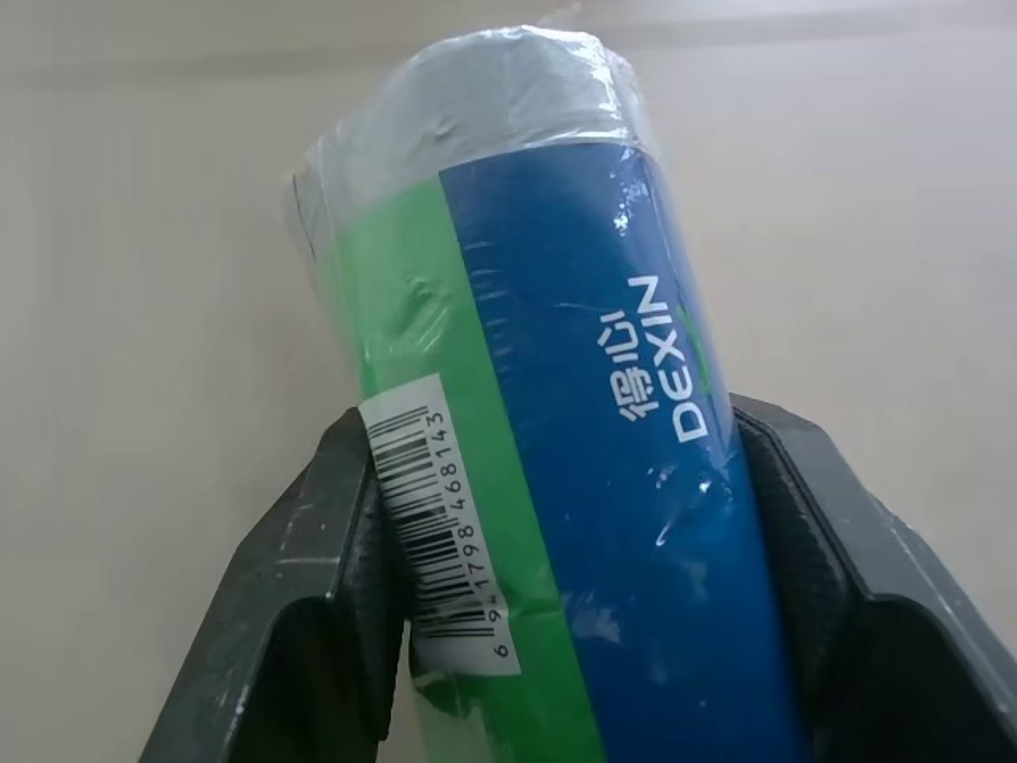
What's the depth to the barcode at [437, 531]? A rough figure will do. Answer: I'd estimate 7 cm.
What's the distance to the label at [638, 525] from the camera position? A rough figure will do. Answer: Roughly 6 cm.
